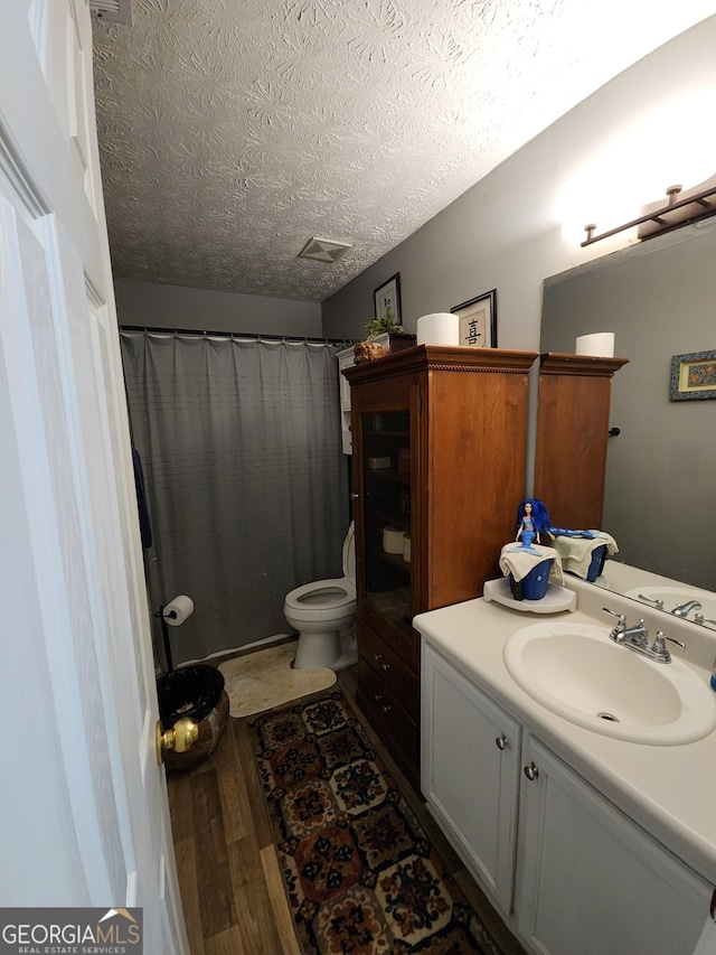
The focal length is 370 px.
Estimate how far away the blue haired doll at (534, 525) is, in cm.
135.6
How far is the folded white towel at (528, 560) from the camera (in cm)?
123.6
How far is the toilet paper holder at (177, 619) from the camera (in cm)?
187.3
